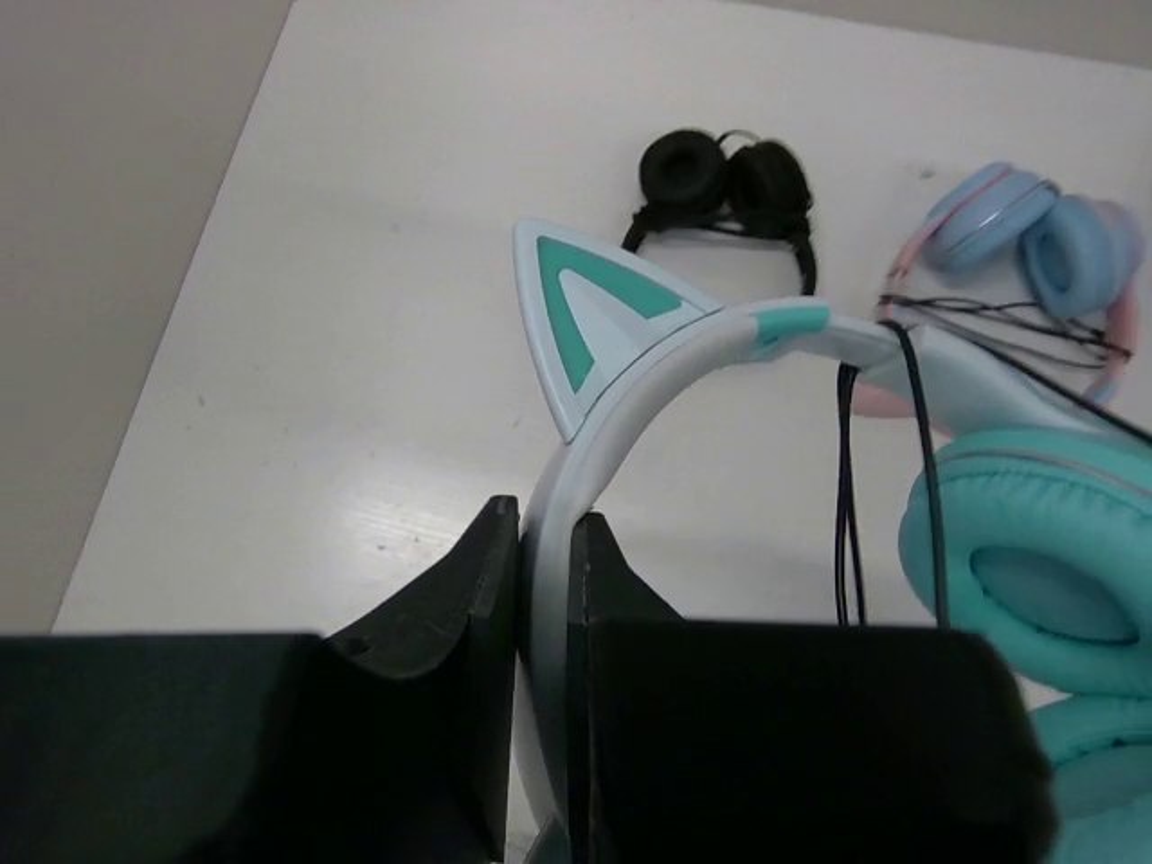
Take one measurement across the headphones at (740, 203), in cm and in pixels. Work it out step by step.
Actual size ≈ 13.0 cm
Endpoints: (640, 179), (807, 220)
Size in pixels = √((807 − 640)² + (220 − 179)²) = 172 px
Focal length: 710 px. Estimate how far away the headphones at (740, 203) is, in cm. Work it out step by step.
Distance from the camera = focal length × actual size ÷ size in pixels = 710 × 13.0 ÷ 172 = 53.7 cm
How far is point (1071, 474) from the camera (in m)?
0.164
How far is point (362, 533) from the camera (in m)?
0.509
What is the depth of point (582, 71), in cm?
60.8
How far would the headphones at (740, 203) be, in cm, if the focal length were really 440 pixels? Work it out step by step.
Distance from the camera = focal length × actual size ÷ size in pixels = 440 × 13.0 ÷ 172 = 33.3 cm
